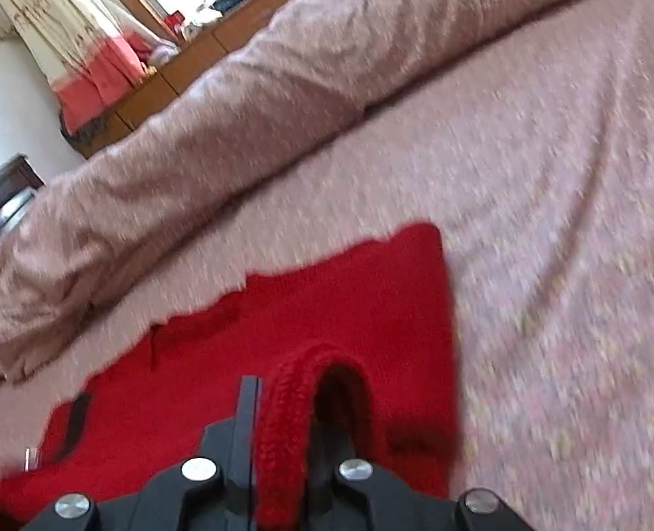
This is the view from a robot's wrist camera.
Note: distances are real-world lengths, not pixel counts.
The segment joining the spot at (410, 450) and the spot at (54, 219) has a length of 66.6 centimetres.
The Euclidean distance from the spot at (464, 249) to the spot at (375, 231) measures 8.9 centimetres.
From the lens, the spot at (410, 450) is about 15.6 centimetres away.
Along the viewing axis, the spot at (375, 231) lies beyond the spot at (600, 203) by 12.0 centimetres.
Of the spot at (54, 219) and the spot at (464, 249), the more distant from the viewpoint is the spot at (54, 219).
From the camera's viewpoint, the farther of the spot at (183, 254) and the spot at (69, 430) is the spot at (183, 254).
